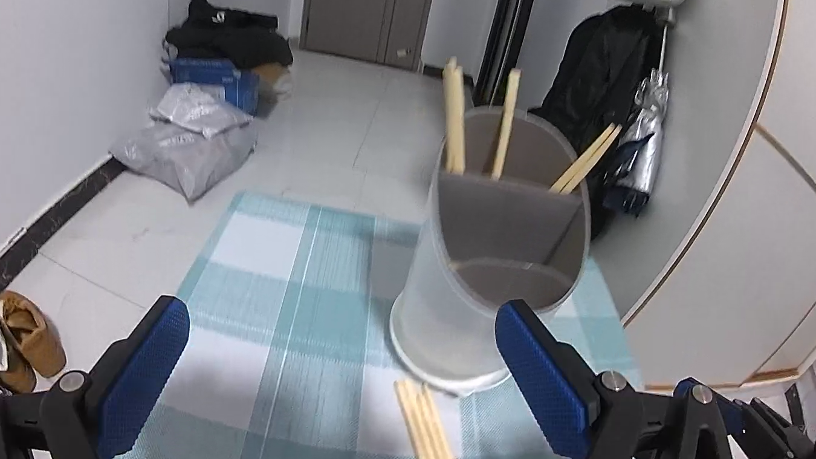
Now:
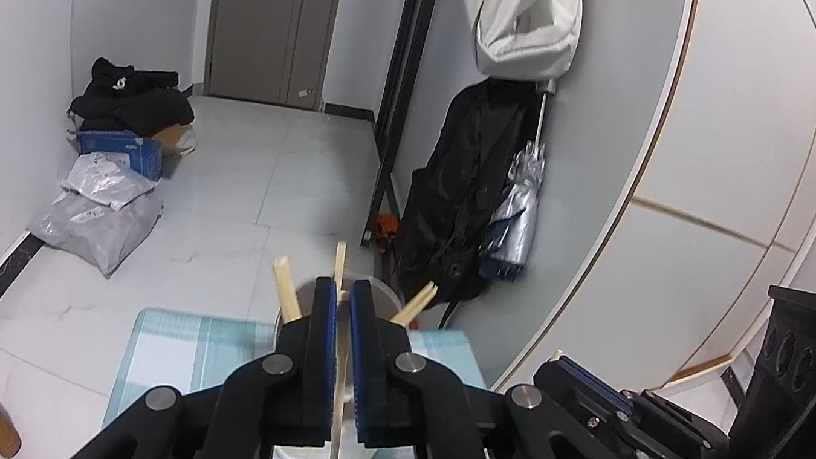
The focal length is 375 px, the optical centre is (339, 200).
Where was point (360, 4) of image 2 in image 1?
out of view
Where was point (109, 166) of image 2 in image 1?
[203, 96]
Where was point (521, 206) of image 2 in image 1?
[650, 130]
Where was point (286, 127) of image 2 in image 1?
[384, 83]
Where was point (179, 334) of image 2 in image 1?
[282, 219]
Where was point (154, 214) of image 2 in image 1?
[247, 147]
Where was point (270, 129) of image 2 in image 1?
[368, 84]
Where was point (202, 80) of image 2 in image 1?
[298, 34]
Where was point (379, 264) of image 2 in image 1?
hidden
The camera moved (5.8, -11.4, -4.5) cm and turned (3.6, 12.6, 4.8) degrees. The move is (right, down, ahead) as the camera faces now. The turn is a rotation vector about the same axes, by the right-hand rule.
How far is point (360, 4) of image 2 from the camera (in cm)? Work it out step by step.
Match in image 1: out of view, so can't triangulate
Estimated depth ≈ 222.3 cm
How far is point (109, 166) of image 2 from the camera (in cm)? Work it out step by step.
Match in image 1: (203, 96)
Lens distortion: too large to triangulate
Estimated depth ≈ 112.9 cm
